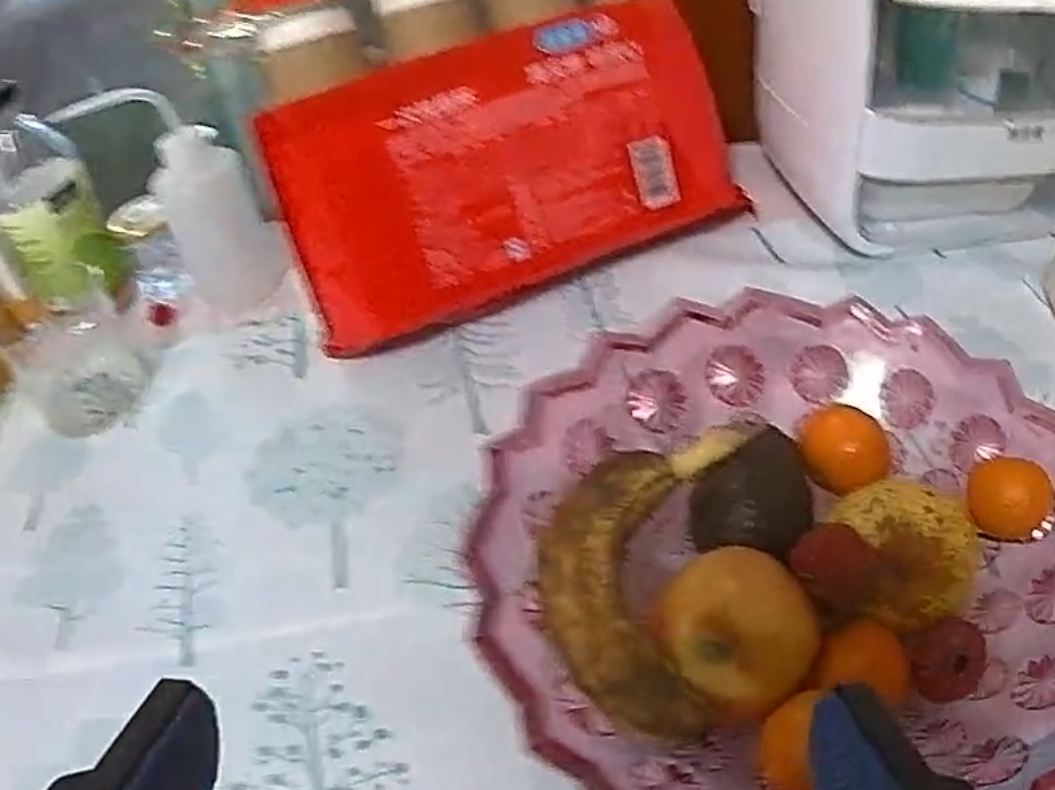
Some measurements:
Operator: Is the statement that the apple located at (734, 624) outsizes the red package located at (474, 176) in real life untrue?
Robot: Yes
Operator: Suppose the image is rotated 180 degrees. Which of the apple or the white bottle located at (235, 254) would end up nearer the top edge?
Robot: The apple
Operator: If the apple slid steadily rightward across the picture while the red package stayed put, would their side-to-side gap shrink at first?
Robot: No
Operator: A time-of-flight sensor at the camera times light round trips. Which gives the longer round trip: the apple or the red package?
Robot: The red package
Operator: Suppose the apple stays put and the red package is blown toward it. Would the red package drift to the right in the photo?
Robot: Yes
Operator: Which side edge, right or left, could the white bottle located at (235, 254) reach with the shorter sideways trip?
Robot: Left
